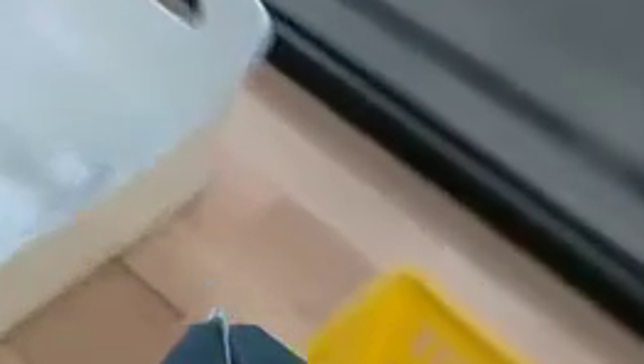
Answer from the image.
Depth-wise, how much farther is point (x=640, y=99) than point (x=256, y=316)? Estimated 142 centimetres.
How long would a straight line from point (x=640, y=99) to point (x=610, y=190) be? Best guess: 28 centimetres.
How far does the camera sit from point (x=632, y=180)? Its depth is about 157 centimetres.
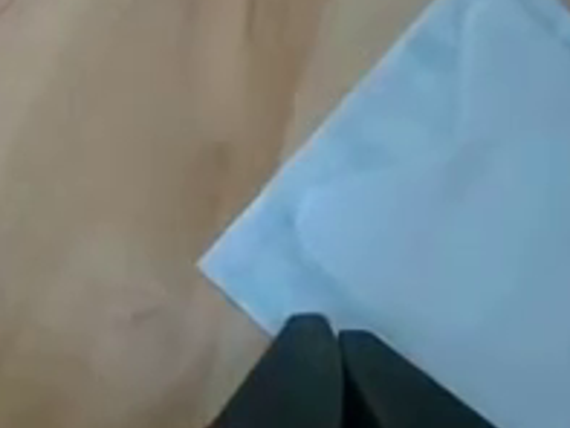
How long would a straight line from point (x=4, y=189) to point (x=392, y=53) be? Best guess: 5 centimetres.
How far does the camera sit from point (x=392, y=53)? Its depth is about 13 centimetres.
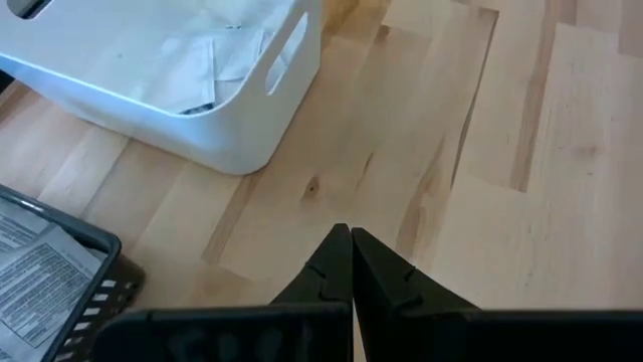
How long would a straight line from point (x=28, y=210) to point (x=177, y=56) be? Best guess: 15 centimetres.
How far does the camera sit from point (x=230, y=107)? Its depth is about 15 centimetres.
